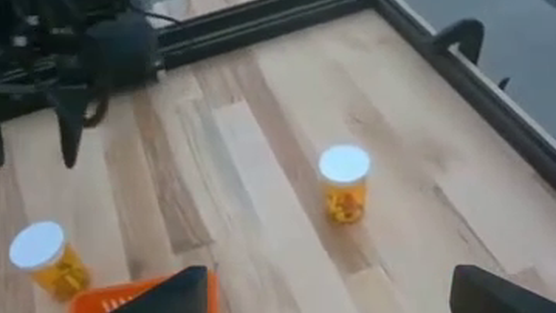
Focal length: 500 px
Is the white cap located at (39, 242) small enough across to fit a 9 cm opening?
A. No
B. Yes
B.
